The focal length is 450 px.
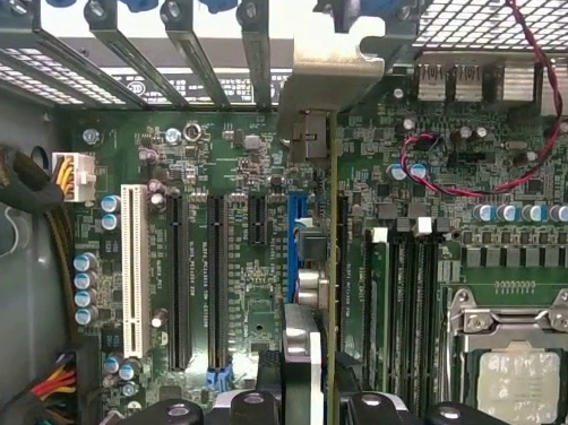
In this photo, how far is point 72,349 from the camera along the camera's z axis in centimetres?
21.0

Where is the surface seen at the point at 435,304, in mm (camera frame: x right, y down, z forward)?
(79, 48, 231)

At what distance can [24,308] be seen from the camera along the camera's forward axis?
196 mm

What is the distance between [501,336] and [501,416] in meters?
0.044

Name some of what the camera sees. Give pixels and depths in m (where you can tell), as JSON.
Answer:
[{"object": "gpu", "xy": [306, 361]}, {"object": "green motherboard", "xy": [227, 277], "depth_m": 0.230}, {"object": "processor socket", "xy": [516, 379], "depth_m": 0.228}]

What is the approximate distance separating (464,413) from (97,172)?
0.198 m

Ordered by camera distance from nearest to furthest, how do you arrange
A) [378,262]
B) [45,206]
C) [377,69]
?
[377,69] → [45,206] → [378,262]

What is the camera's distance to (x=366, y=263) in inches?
9.04

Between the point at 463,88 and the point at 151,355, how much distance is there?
0.672ft

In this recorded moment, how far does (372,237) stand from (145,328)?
121mm

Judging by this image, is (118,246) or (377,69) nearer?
(377,69)

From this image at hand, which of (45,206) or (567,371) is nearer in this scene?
(45,206)

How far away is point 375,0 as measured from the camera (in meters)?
0.111

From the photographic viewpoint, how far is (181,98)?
0.207 metres

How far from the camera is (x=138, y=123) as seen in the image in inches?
8.95

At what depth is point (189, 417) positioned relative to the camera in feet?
0.311

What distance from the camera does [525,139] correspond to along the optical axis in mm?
231

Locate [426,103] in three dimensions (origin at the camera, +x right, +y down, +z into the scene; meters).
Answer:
(0.072, -0.055, 0.227)
